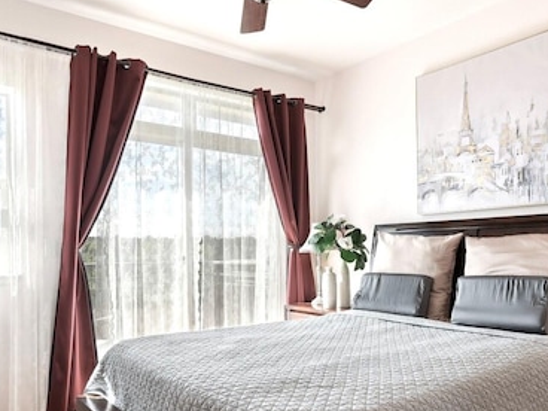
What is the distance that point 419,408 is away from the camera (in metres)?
1.35

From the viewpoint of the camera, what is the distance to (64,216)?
2.99 meters

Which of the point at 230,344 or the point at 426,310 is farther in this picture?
the point at 426,310

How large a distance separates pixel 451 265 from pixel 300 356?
1507mm

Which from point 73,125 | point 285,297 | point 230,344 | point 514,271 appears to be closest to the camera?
point 230,344

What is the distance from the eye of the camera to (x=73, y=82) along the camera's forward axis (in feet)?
10.1

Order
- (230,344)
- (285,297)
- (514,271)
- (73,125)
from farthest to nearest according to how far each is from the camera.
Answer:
(285,297) → (73,125) → (514,271) → (230,344)

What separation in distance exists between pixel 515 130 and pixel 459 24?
917mm

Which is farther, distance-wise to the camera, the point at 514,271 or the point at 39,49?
the point at 39,49

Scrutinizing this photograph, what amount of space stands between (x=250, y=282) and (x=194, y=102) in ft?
4.80

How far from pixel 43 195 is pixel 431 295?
247 cm

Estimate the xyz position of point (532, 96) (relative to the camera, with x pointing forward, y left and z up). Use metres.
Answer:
(2.97, -1.55, 0.65)

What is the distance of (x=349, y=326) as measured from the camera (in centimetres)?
264

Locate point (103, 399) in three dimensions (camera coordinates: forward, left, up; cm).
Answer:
(215, 79, -90)

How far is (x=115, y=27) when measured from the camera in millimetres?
3414

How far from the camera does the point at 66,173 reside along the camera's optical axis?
305 cm

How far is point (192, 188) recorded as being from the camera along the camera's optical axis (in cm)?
360

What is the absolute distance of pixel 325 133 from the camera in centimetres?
450

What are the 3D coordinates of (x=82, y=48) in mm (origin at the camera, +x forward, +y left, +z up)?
(3113, 1207, 980)

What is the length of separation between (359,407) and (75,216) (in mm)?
2294

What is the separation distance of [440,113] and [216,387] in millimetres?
2683

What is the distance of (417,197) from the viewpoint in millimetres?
3612

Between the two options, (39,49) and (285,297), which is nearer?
(39,49)
